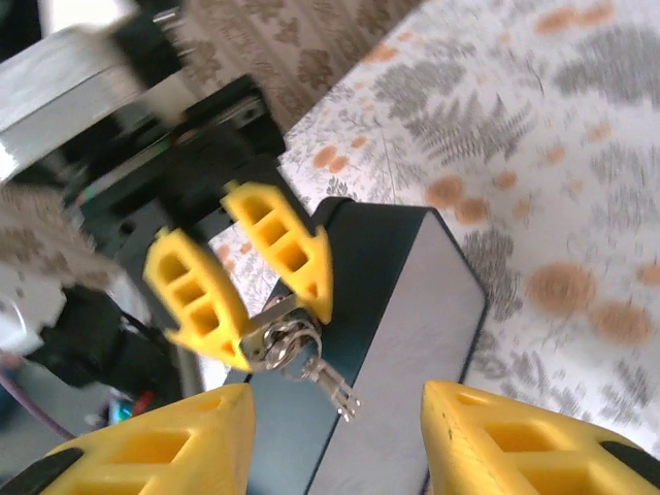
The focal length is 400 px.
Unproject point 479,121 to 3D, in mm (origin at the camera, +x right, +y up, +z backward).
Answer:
(151, 131, -416)

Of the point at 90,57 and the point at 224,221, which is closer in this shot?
the point at 90,57

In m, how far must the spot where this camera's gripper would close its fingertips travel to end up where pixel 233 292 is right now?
0.08

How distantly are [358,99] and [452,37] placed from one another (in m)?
0.15

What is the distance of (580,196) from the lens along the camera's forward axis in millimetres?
304

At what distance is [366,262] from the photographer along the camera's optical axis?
0.700ft

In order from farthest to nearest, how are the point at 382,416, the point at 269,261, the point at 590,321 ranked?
1. the point at 590,321
2. the point at 382,416
3. the point at 269,261

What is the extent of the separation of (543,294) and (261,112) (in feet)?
0.74

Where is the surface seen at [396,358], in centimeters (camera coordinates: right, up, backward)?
(3.3, -5.7, -20.7)

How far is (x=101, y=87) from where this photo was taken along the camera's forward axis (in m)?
0.10

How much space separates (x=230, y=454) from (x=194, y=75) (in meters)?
0.68

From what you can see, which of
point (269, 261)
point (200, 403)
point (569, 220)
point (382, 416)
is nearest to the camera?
point (200, 403)

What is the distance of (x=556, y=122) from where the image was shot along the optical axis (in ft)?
1.17

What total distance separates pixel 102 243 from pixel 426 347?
173 mm

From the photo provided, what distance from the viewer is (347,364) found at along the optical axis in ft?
0.61

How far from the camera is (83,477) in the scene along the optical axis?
57 millimetres

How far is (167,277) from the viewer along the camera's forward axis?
0.505 ft

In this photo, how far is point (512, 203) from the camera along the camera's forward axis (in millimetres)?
336

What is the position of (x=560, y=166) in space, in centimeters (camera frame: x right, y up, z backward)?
(18.7, 6.6, -32.9)

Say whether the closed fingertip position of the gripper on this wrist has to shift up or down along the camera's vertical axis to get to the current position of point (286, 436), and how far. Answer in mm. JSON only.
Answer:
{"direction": "down", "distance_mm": 51}

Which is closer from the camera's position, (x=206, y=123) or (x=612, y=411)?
(x=206, y=123)

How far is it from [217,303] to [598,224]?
270 millimetres

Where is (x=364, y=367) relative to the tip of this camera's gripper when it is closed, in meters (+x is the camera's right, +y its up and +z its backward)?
(0.013, -0.020, -0.093)

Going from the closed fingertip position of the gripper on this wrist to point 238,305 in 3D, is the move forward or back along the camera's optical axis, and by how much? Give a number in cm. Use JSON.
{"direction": "forward", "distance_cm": 6.9}

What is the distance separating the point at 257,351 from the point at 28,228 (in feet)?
2.27

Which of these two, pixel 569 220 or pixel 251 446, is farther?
pixel 569 220

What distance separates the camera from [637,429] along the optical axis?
21.2 cm
